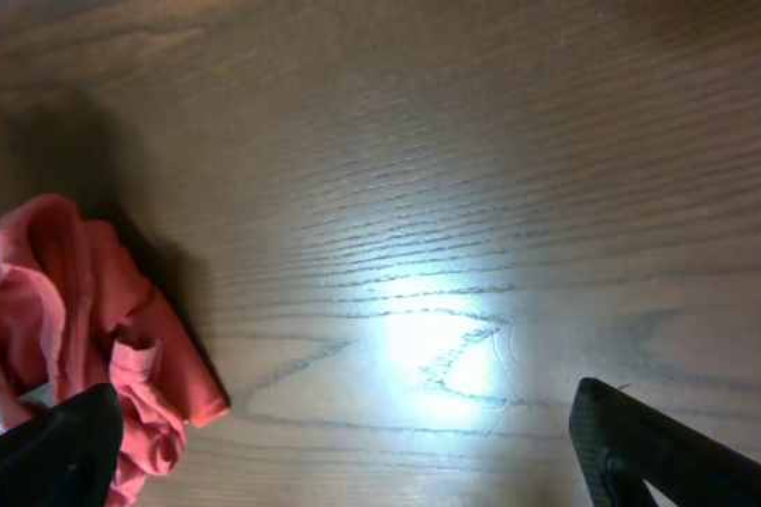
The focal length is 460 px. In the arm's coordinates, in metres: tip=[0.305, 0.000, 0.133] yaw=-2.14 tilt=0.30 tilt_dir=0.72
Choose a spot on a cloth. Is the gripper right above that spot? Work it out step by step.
Cloth: pixel (59, 280)
Going straight down, the gripper lands at: (428, 226)
Error right in the picture ≈ -0.194 m
Error up in the picture ≈ -0.036 m
Picture right, in the arm's axes = (cos(yaw), sin(yaw)) = (cos(-2.14), sin(-2.14)) = (-0.539, -0.842)
Picture up, in the arm's axes = (-sin(yaw), cos(yaw)) = (0.842, -0.539)
Move = error right × picture right + error up × picture up = -0.194 × (-0.539, -0.842) + (-0.036) × (0.842, -0.539) = (0.074, 0.183) m
New position = tip + move = (0.305, 0.000) + (0.074, 0.183) = (0.379, 0.183) m
Distance to move = √(0.074² + 0.183²) = 0.197 m
Lined up (within 0.02 m)? 0.197 ≥ 0.02, so no
